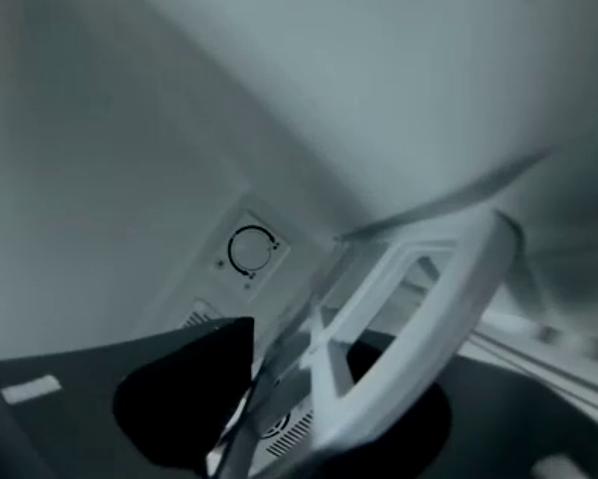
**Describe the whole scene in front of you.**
I'm looking at a tilted view of a pale, smooth-walled interior that looks like the inside of a fridge. A round dial with curved arrows is set in the far wall near some vent slots, and a pale frame with openings is in the foreground on the right. Dark shapes that look like my gripper fill the bottom of the view.

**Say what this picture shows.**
It shows a close, tilted view inside what appears to be a fridge, with a control dial on the wall and a pale open frame in front of dark gripper parts.

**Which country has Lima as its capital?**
Peru

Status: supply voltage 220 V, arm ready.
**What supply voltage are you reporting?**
220 V

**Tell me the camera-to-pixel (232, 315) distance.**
8.2 inches.

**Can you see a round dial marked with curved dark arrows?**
Yes, there is a round dial with curved dark arrows around it.

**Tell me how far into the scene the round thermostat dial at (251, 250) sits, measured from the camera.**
8.1 inches.

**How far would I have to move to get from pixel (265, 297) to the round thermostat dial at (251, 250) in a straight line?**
1.8 inches.

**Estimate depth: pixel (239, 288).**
8.2 inches.

